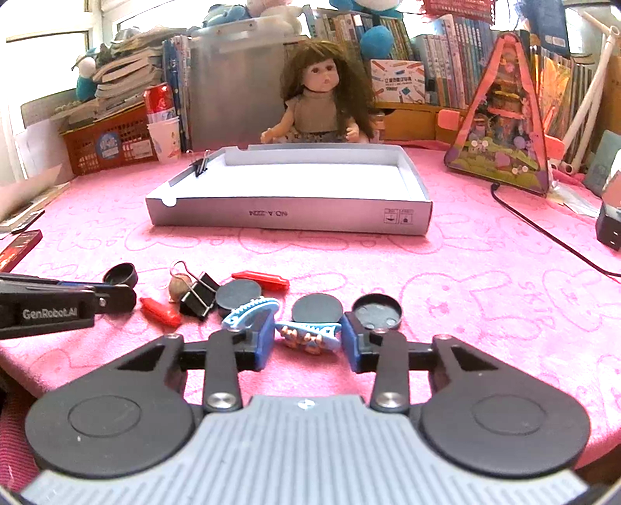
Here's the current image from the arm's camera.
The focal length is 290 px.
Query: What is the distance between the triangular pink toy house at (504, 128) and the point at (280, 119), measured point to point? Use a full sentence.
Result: The segment joining the triangular pink toy house at (504, 128) and the point at (280, 119) has a length of 44.3 centimeters.
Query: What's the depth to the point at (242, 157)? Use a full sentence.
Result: The photo places the point at (242, 157) at a depth of 47.5 centimeters.
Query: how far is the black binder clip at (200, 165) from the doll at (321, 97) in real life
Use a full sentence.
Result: Measured point to point, the doll at (321, 97) and the black binder clip at (200, 165) are 25.8 centimeters apart.
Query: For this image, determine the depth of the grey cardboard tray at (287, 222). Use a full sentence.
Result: As far as I can tell, the grey cardboard tray at (287, 222) is 27.3 centimeters from the camera.
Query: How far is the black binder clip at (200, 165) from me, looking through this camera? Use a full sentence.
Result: The distance between the lens and the black binder clip at (200, 165) is 39.6 centimeters.
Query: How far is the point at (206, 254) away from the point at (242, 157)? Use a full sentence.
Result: The straight-line distance between the point at (206, 254) and the point at (242, 157) is 27.7 centimeters.
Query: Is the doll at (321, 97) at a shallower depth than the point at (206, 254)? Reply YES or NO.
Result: NO
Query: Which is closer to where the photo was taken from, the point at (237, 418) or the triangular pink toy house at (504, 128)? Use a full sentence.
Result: Depth-wise, of the point at (237, 418) and the triangular pink toy house at (504, 128), the nearer is the point at (237, 418).
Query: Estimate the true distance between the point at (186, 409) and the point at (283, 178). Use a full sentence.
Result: The distance from the point at (186, 409) to the point at (283, 178) is 38.0 centimeters.
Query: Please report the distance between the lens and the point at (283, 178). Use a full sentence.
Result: The camera is separated from the point at (283, 178) by 40.7 centimeters.
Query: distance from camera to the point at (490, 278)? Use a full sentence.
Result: The distance between the lens and the point at (490, 278) is 20.1 centimeters.
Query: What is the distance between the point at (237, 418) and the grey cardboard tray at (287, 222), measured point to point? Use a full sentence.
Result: Measured point to point, the point at (237, 418) and the grey cardboard tray at (287, 222) are 23.0 centimeters apart.
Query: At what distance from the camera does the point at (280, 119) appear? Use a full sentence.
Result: The camera sees the point at (280, 119) at a depth of 58.0 centimeters.
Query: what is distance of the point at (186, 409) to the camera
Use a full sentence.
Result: From where the picture was taken, the point at (186, 409) is about 5.1 centimeters away.
